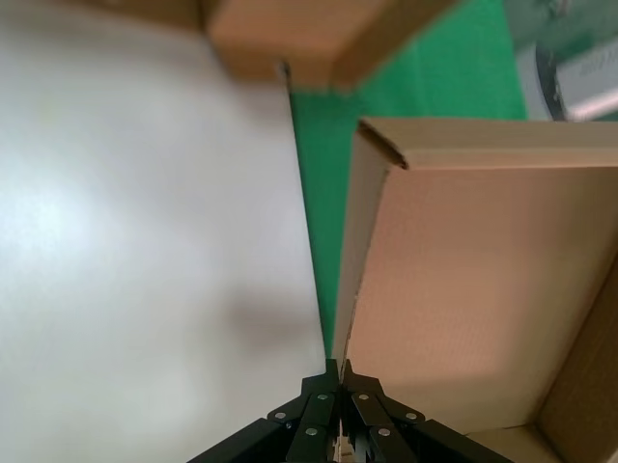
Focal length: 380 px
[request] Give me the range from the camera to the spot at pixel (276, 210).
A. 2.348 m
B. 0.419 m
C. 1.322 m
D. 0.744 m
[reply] B
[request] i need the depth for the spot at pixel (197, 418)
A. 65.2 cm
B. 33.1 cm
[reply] B
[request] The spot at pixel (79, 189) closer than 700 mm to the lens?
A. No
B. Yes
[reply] B
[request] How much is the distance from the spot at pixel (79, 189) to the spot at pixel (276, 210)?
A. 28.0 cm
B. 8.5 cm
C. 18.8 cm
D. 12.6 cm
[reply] C
